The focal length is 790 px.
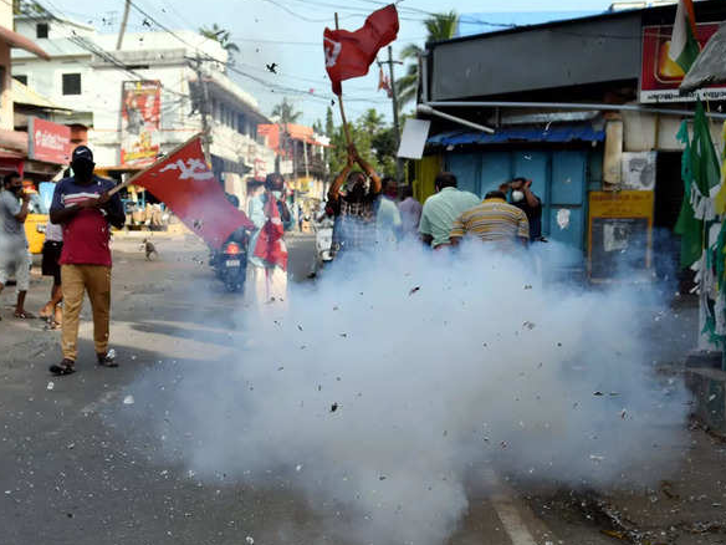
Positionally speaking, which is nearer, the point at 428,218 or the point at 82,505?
the point at 82,505

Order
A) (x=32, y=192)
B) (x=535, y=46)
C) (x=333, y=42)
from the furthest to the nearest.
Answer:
1. (x=535, y=46)
2. (x=32, y=192)
3. (x=333, y=42)

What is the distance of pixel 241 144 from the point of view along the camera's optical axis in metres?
49.9

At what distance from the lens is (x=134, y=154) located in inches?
1583

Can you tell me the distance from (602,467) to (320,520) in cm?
174

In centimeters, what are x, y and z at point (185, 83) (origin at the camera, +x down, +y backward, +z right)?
(-999, -4212, -940)

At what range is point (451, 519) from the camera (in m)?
3.52

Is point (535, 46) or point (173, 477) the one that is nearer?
point (173, 477)

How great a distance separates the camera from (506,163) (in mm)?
14714

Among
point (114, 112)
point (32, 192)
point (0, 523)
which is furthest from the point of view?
point (114, 112)

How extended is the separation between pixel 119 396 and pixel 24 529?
2.51 meters

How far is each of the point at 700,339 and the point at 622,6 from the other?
13.8m

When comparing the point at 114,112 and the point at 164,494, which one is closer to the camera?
the point at 164,494

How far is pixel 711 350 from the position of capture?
6.30 metres

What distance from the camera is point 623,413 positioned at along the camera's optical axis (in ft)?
17.5

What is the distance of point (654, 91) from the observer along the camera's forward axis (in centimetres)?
1327

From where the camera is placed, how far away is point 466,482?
4.03 metres

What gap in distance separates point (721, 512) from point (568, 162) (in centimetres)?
1108

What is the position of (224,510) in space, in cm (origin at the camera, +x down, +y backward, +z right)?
(110, -365, -64)

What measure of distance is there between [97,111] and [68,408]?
40928 millimetres

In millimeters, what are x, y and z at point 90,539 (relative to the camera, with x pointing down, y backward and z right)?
(1124, -3339, -1150)

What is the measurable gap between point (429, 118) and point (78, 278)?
10353 millimetres

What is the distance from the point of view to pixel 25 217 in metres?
9.31
